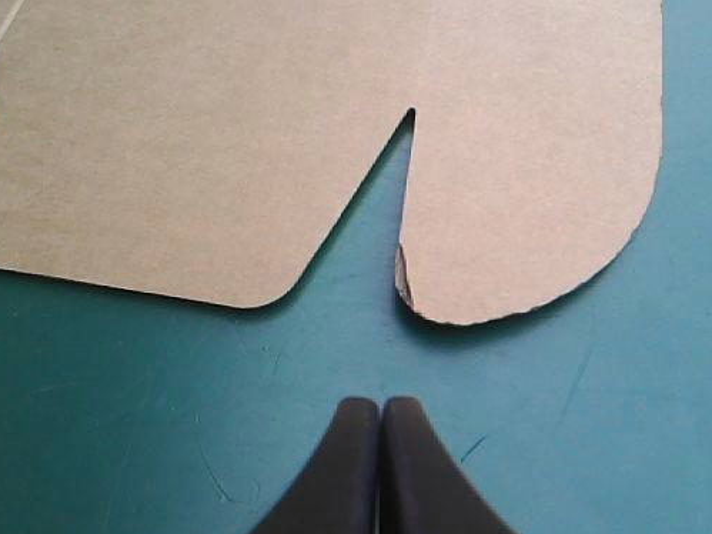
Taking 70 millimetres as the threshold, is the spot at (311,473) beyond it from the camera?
yes
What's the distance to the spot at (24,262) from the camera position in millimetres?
248 millimetres
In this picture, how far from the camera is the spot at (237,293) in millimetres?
241 millimetres
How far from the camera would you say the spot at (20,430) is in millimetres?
226 millimetres
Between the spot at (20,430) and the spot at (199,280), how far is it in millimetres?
72 millimetres
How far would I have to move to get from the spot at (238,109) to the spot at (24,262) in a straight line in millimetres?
96 millimetres
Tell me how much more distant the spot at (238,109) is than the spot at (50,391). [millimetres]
47 millimetres
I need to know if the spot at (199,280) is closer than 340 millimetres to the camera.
yes
